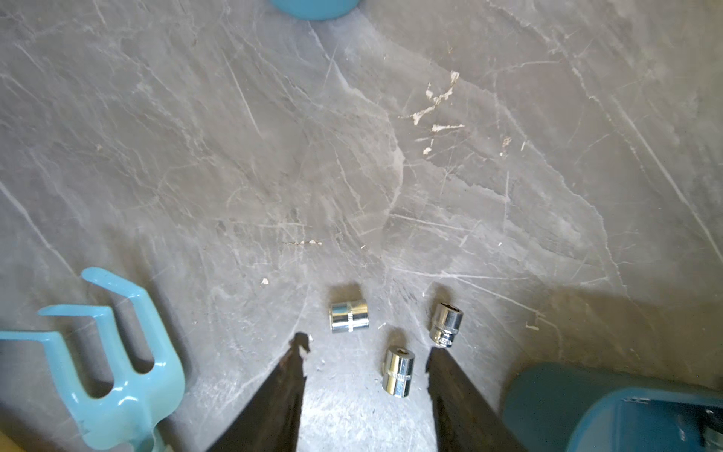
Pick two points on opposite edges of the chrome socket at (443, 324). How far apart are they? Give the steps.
True size ≈ 1.8 cm
Edges: (432, 322), (458, 328)
Size in pixels = √((458 - 432)² + (328 - 322)²) = 27 px
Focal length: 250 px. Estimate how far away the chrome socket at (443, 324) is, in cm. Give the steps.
Distance = focal length · true size / size in pixels = 250 · 1.8 / 27 = 16.7 cm
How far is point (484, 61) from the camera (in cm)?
22.3
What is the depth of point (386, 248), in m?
0.196
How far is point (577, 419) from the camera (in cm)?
14.1
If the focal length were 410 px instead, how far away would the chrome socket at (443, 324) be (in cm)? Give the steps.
Distance = focal length · true size / size in pixels = 410 · 1.8 / 27 = 27.3 cm
